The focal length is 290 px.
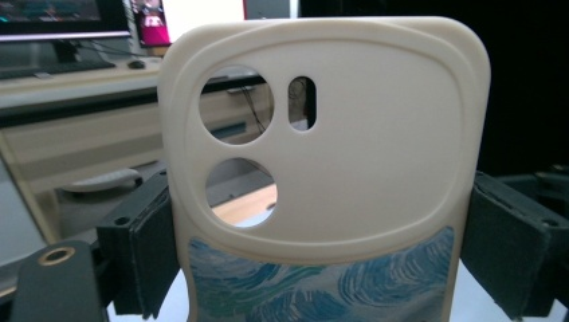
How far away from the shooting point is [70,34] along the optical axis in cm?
135.0

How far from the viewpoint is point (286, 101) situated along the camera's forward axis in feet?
0.221

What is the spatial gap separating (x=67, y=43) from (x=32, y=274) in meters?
1.818

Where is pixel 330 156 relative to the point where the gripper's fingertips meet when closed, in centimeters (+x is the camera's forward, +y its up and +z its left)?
(-4.2, 0.8, -0.1)

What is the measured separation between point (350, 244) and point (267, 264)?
22mm

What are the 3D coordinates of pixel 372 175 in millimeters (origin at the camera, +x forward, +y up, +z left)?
(71, -4, -22)

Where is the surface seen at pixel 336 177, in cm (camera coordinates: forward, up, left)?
(7.2, -0.4, -1.3)

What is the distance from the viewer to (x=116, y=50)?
1624 mm

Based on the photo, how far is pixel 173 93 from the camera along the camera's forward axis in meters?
0.066

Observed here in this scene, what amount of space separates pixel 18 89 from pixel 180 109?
1357 millimetres

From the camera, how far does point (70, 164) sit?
1217 mm

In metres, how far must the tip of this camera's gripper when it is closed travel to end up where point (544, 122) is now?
1.141

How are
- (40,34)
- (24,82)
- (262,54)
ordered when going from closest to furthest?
(262,54)
(24,82)
(40,34)

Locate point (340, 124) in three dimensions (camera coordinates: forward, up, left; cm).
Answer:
(6.8, 0.8, -1.3)

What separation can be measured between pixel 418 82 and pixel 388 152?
0.057 feet

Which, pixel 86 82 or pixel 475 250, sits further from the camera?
pixel 86 82

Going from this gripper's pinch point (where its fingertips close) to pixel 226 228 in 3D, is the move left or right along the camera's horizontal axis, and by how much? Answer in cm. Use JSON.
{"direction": "left", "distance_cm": 2.6}

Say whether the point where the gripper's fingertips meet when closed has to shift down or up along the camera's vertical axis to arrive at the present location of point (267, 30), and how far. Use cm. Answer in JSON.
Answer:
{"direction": "up", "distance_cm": 3.5}

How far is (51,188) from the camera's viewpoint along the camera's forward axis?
1206 millimetres

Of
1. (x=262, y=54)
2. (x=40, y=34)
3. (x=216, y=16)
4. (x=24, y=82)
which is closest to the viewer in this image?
(x=262, y=54)

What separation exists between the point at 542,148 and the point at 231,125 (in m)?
1.324

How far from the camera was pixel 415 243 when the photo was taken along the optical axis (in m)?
0.076

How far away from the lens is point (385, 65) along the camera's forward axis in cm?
6.5

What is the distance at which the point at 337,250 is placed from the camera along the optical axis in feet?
0.244

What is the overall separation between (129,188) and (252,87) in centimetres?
100.4

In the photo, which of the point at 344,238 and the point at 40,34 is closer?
the point at 344,238

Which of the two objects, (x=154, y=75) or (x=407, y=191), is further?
(x=154, y=75)
